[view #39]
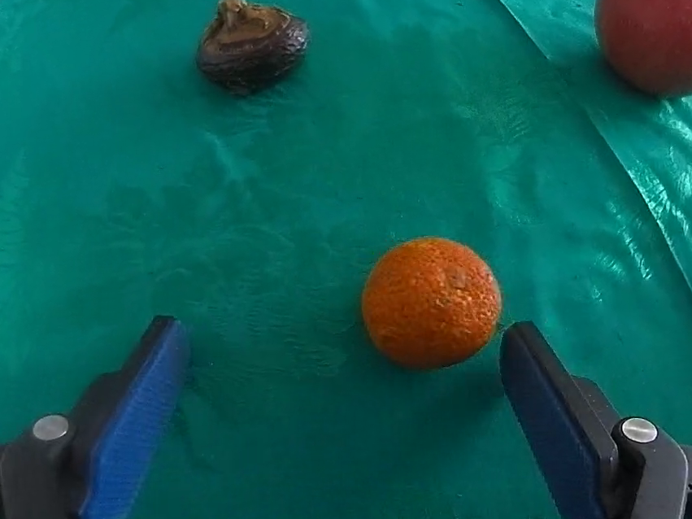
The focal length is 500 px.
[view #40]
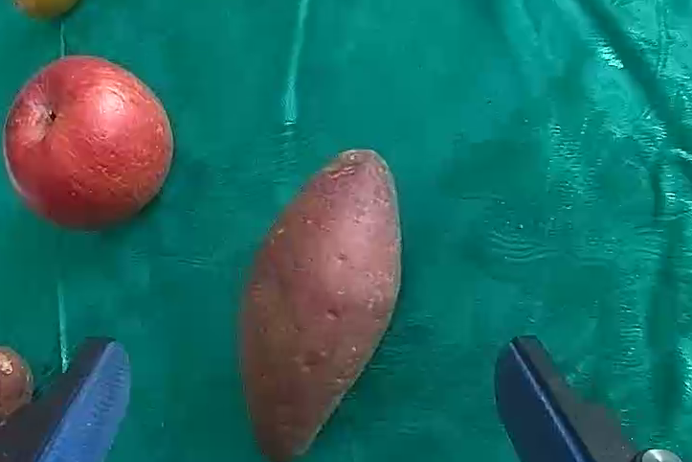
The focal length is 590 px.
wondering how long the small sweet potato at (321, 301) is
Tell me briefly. That's around 80 millimeters.
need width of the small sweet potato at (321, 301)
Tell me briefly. About 38 millimeters, judging by the image.
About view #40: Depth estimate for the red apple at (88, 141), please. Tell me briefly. About 194 millimeters.
